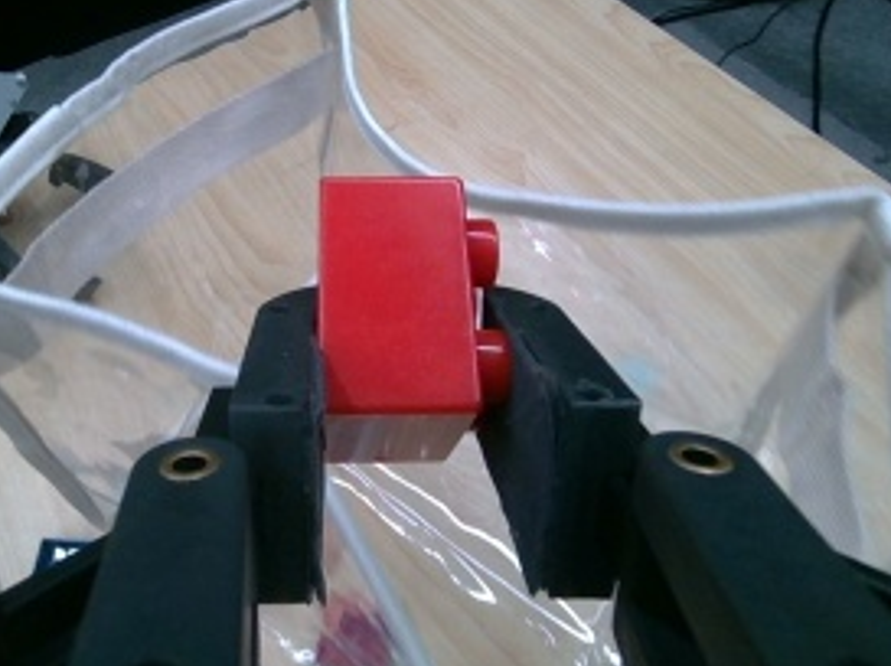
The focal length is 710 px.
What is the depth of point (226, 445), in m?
0.07
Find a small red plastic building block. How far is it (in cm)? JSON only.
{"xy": [416, 364], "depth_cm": 9.4}
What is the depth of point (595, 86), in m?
0.50
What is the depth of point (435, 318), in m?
0.10
